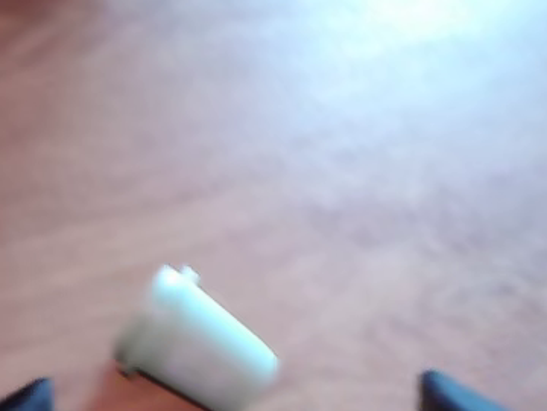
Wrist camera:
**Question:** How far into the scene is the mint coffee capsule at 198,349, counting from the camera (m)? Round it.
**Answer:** Depth: 0.20 m.

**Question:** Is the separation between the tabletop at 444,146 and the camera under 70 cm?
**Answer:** Yes.

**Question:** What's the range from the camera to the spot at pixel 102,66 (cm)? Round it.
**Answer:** About 29 cm.

